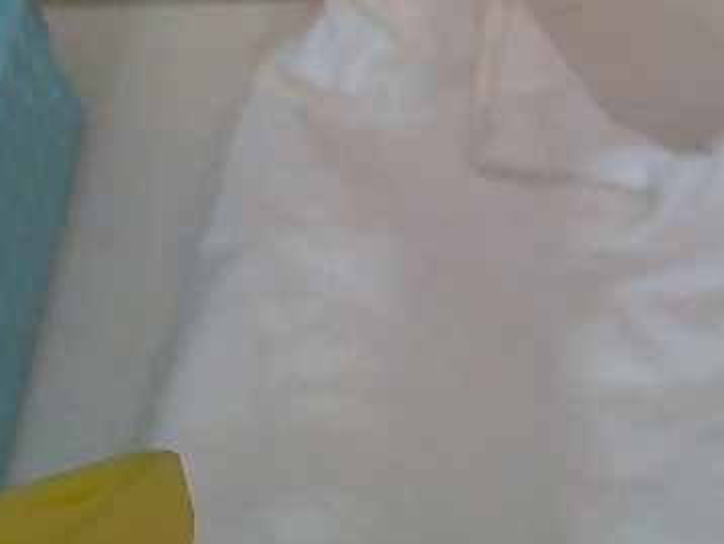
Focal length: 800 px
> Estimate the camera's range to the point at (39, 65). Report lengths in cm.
~30.3 centimetres
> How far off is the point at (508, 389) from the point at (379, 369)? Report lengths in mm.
~50 millimetres
